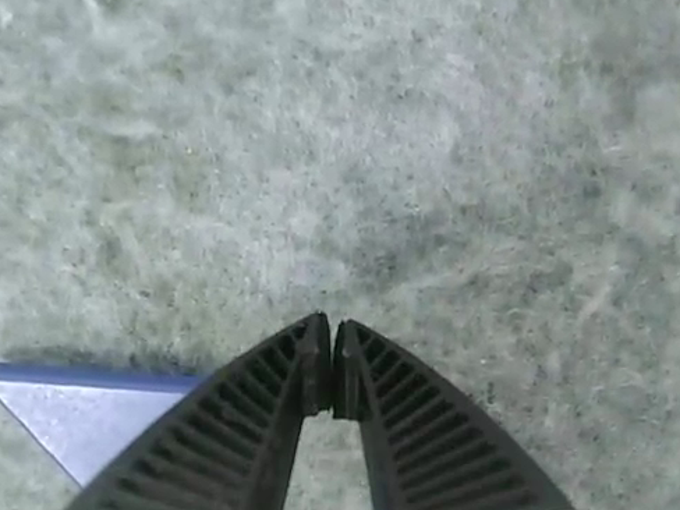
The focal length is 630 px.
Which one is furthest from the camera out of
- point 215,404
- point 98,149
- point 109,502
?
point 98,149

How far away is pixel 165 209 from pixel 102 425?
4.7 cm

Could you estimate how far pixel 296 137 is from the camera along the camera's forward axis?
0.14 meters

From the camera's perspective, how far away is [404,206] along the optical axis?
5.76 inches

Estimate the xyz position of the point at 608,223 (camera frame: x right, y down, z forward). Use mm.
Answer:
(65, -8, 149)

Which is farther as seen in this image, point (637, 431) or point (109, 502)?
point (637, 431)

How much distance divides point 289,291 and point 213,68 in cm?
5.3

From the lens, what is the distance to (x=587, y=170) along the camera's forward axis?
0.15 metres

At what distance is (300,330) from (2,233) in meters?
0.07

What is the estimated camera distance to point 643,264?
5.91 inches

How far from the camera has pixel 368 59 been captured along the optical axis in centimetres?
14.3

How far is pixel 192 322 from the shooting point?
14.5cm

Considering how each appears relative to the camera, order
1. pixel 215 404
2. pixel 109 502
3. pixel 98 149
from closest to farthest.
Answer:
pixel 109 502 < pixel 215 404 < pixel 98 149

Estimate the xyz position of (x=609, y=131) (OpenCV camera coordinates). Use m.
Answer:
(0.065, -0.030, 0.147)

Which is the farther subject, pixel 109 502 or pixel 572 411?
pixel 572 411

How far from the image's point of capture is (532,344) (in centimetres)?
15.0

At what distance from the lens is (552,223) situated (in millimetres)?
148

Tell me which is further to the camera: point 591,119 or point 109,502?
point 591,119

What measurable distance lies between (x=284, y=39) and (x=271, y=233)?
1.73 inches

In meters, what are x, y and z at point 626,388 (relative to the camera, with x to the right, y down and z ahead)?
(0.071, 0.033, 0.152)

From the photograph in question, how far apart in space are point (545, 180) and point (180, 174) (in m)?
0.09

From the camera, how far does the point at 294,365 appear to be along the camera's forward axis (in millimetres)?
114

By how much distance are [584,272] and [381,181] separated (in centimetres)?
5.4
